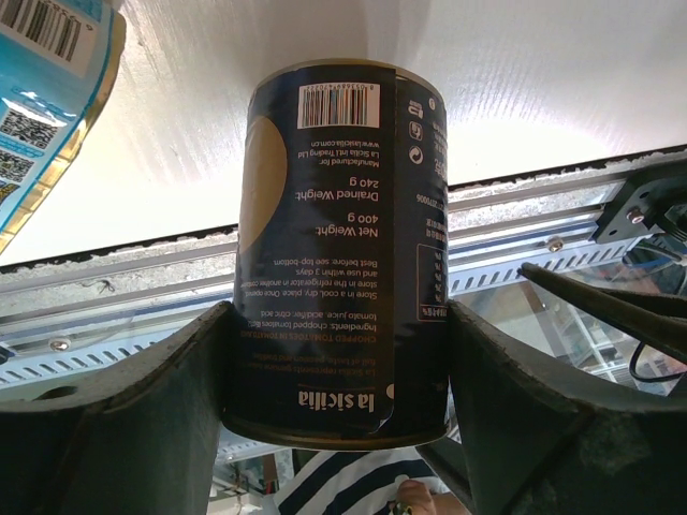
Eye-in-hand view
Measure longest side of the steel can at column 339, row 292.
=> around 10.5 cm
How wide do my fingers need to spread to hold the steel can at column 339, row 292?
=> around 6.2 cm
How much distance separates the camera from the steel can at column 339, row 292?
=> around 10.8 cm
